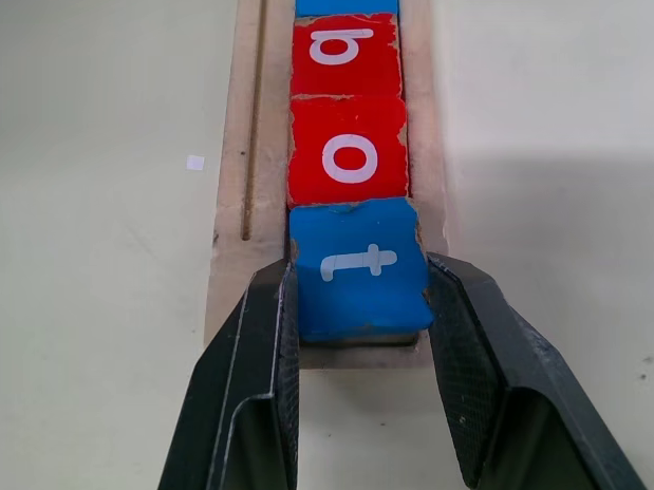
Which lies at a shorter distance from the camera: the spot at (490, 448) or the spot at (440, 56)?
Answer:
spot at (490, 448)
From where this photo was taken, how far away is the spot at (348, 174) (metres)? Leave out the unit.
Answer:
0.103
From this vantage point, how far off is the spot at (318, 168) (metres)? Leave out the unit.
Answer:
0.103
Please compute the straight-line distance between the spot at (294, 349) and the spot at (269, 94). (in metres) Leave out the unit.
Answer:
0.077
